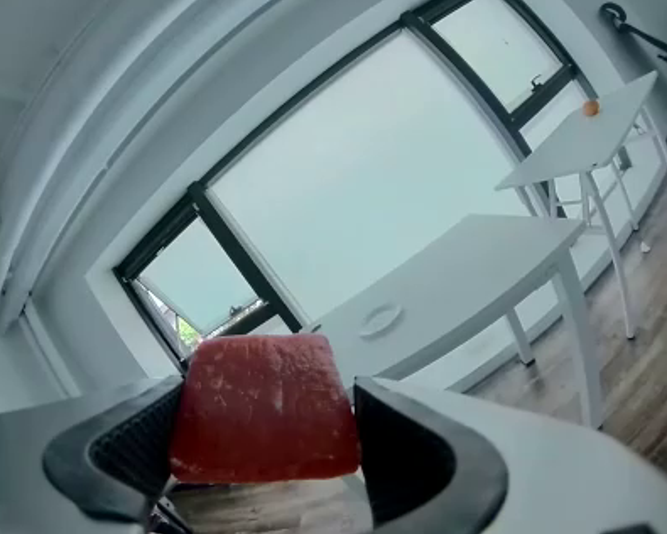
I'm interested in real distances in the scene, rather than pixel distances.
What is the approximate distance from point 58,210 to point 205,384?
1482 millimetres

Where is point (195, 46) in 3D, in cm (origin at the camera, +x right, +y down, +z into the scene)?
(-50.0, -89.5, 70.6)

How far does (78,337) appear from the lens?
4.045 ft

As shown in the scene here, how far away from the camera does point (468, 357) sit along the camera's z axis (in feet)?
4.429

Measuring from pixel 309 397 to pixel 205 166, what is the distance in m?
1.477

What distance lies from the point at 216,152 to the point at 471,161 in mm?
1437

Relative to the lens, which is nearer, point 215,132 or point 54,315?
point 215,132

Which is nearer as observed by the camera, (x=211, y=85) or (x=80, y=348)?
(x=211, y=85)

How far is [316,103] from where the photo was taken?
1.313 metres

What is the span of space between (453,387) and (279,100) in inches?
69.00

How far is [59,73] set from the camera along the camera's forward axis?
487mm

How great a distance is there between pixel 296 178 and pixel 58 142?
1.188 m

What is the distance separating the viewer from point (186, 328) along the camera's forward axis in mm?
1732

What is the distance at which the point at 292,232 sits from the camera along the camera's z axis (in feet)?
4.776

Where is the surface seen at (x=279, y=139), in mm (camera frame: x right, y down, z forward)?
(-287, -743, 1352)

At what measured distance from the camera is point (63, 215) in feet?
2.693

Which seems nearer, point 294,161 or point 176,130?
point 176,130

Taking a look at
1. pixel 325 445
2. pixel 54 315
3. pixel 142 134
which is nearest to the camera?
pixel 325 445

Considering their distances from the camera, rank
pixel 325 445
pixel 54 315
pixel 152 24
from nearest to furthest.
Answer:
pixel 325 445
pixel 152 24
pixel 54 315

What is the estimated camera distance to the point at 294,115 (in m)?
1.325

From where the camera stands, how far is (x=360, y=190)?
1.407 m

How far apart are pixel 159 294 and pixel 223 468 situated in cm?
197.4

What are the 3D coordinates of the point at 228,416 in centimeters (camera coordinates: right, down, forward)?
(-4.0, 6.3, 9.1)
